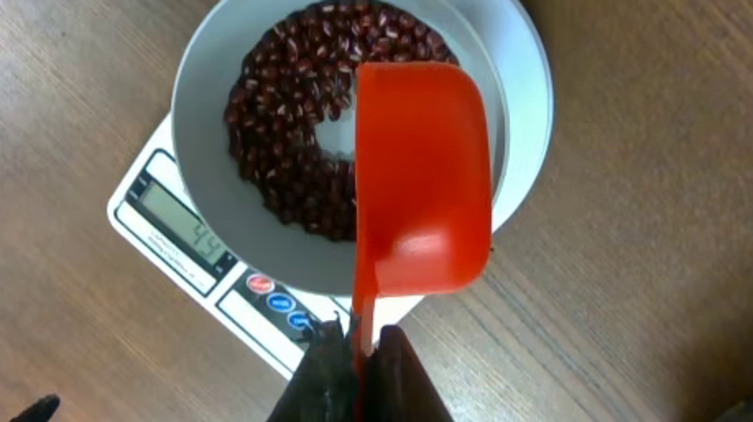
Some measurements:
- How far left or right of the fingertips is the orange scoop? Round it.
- Right by 1 centimetre
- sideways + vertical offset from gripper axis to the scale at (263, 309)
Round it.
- Left by 6 centimetres, then down by 12 centimetres
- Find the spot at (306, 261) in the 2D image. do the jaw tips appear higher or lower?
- Lower
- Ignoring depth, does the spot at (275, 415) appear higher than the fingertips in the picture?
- No
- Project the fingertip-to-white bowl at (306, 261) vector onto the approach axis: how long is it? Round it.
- 11 centimetres
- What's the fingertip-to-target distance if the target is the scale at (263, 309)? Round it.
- 20 centimetres
